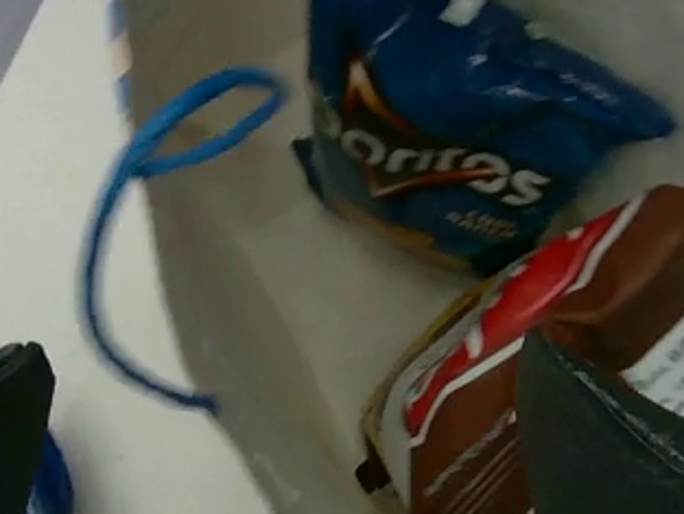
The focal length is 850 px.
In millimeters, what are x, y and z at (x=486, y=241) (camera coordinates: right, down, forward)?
(71, -8, 427)

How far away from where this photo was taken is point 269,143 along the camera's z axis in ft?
1.62

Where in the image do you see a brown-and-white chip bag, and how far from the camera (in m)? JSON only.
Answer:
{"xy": [652, 281], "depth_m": 0.262}

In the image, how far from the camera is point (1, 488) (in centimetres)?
12.0

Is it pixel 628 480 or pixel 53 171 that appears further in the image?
pixel 53 171

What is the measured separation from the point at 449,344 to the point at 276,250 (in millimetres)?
218

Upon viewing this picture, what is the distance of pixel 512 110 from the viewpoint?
1.112ft

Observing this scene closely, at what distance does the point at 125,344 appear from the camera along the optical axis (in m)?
0.58

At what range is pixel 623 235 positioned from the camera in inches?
10.77

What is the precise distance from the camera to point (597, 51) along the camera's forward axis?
338mm

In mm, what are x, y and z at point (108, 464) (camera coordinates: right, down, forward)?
(-153, 136, 552)

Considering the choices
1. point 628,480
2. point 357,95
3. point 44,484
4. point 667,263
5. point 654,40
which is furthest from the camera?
point 44,484

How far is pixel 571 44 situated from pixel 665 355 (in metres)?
0.14

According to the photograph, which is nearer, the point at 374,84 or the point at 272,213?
the point at 374,84

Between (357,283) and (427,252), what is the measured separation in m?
0.06

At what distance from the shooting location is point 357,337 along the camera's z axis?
0.50 metres

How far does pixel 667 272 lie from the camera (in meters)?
0.26

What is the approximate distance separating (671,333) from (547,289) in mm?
40

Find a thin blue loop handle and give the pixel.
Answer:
(99, 254)
